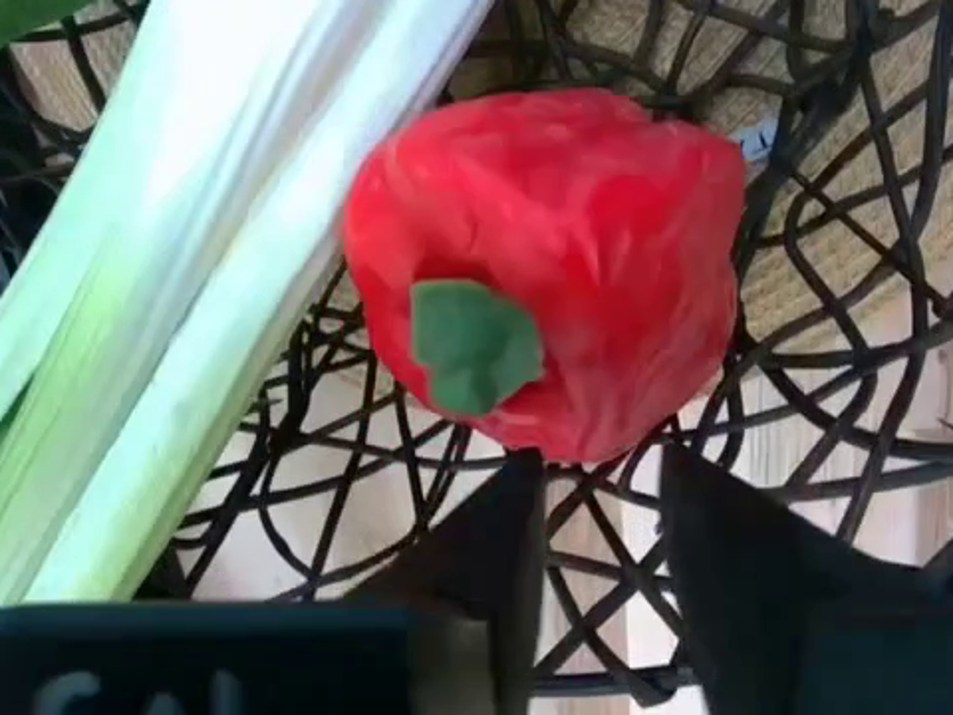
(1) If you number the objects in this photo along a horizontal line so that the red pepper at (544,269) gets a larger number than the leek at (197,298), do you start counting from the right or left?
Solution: Left
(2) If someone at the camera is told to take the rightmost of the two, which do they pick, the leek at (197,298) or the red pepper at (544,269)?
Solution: The red pepper
